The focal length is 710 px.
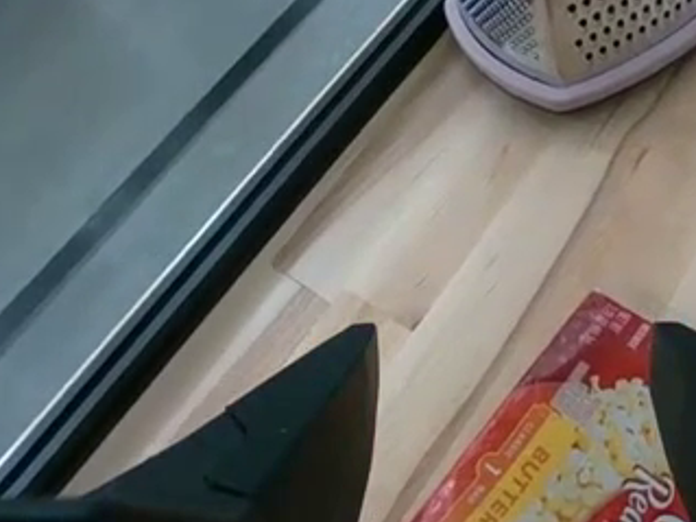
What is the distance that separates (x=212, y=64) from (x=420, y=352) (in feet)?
5.58

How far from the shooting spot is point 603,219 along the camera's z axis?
30.3 centimetres

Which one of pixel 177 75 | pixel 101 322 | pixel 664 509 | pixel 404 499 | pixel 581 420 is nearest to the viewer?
pixel 664 509

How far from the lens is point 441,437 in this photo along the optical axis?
0.937 ft

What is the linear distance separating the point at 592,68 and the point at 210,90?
161.2cm

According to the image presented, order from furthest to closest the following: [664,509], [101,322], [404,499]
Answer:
[101,322] → [404,499] → [664,509]

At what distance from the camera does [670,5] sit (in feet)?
0.97

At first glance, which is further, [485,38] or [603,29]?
[485,38]

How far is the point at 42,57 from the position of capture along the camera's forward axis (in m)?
2.15

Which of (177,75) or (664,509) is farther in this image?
(177,75)

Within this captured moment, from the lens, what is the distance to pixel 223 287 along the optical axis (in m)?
0.36

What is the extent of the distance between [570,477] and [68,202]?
1746 mm

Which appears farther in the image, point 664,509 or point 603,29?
point 603,29

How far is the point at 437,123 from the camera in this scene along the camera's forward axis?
36.3 cm

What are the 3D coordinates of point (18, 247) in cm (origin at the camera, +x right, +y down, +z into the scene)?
(-76.4, -3.4, 179.0)

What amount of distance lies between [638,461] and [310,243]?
18.6cm

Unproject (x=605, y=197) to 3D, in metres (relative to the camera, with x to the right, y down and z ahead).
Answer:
(0.117, -0.029, 0.307)

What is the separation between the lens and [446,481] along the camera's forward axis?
0.27 m

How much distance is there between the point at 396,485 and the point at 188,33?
1878 mm

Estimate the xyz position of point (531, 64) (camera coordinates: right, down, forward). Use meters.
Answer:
(0.087, -0.093, 0.322)

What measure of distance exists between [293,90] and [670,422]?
168.4cm

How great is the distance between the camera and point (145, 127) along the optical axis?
1.84 metres

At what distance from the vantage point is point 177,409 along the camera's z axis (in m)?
0.34
